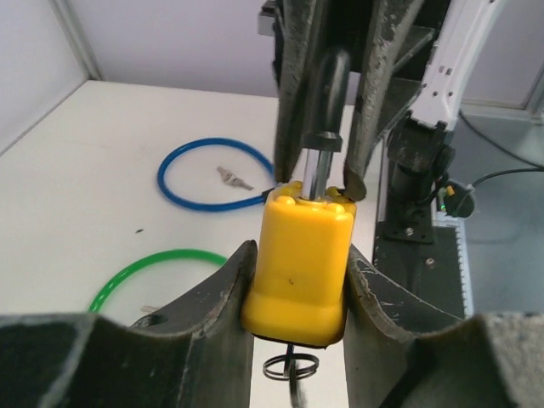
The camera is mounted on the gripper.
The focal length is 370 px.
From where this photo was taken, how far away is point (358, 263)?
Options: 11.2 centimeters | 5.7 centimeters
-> 11.2 centimeters
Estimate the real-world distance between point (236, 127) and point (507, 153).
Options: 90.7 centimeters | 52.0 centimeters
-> 52.0 centimeters
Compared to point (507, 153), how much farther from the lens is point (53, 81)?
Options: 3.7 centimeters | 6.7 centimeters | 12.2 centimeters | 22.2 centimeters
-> 22.2 centimeters
